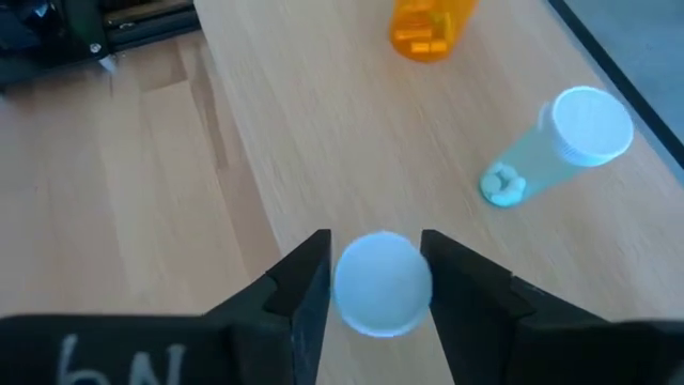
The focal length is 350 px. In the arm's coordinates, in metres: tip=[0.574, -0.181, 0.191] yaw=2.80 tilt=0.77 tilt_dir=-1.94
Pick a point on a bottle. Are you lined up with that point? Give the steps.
Bottle: pixel (580, 137)
Spot straight below the gripper: (374, 248)
Offset right in the picture ≈ 0.066 m
Offset up in the picture ≈ 0.034 m
Picture right, in the arm's axes = (cos(yaw), sin(yaw)) = (cos(2.80), sin(2.80)) = (-0.942, 0.335)
Picture up, in the arm's axes = (-sin(yaw), cos(yaw)) = (-0.335, -0.942)
Move = offset right × picture right + offset up × picture up = 0.066 × (-0.942, 0.335) + 0.034 × (-0.335, -0.942) = (-0.074, -0.010) m
Target = tip + move = (0.574, -0.181) + (-0.074, -0.010) = (0.500, -0.191) m
Distance to move = √((-0.074)² + (-0.010)²) = 0.075 m
Lined up (within 0.02 m)? 0.075 ≥ 0.02, so no
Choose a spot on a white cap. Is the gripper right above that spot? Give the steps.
White cap: pixel (383, 277)
Spot straight below the gripper: (374, 248)
Offset right in the picture ≈ 0.000 m
Offset up in the picture ≈ -0.011 m
Picture right, in the arm's axes = (cos(yaw), sin(yaw)) = (cos(2.80), sin(2.80)) = (-0.942, 0.335)
Picture up, in the arm's axes = (-sin(yaw), cos(yaw)) = (-0.335, -0.942)
Move = offset right × picture right + offset up × picture up = 0.000 × (-0.942, 0.335) + (-0.011) × (-0.335, -0.942) = (0.004, 0.010) m
Target = tip + move = (0.574, -0.181) + (0.004, 0.010) = (0.578, -0.171) m
Distance to move = √(0.004² + 0.010²) = 0.011 m
Lined up (within 0.02 m)? 0.011 < 0.02, so yes
